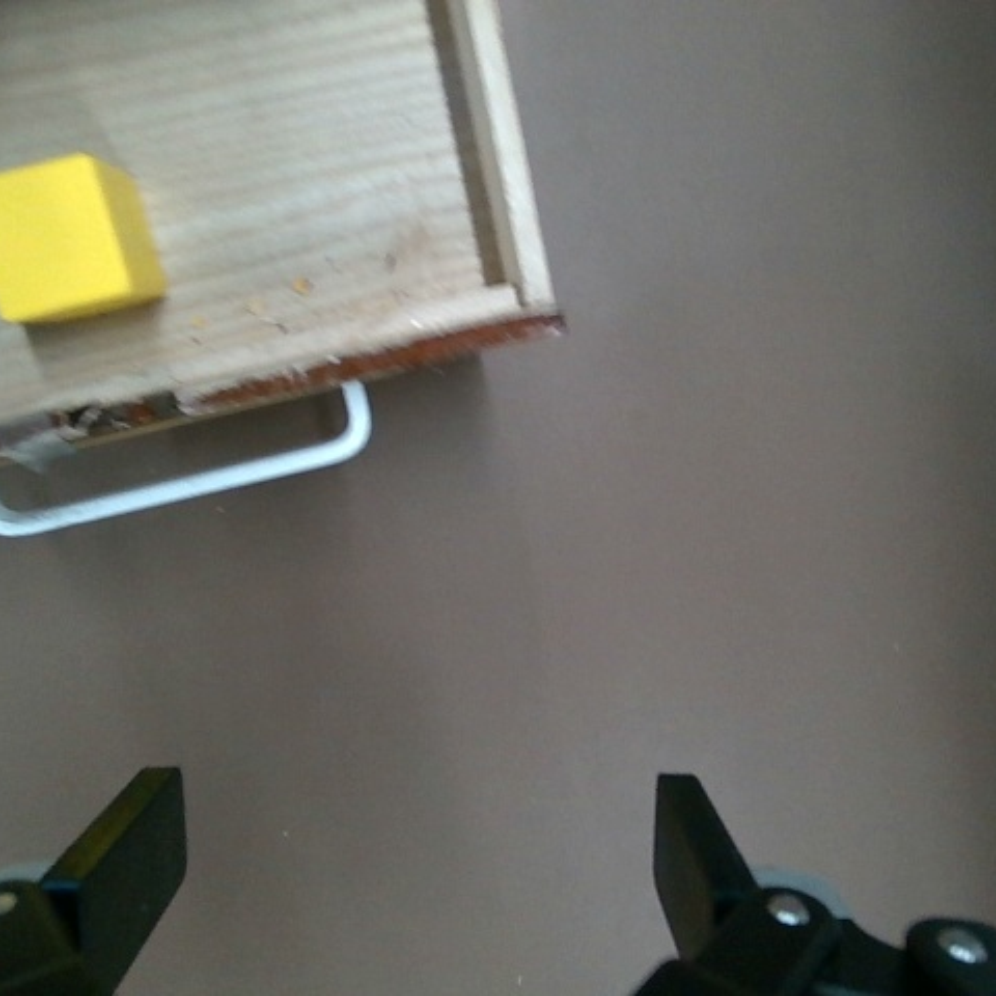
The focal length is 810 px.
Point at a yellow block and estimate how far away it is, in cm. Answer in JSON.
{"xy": [57, 227], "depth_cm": 28.2}
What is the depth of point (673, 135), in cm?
45.6
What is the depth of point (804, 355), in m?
0.48
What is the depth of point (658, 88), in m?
0.45
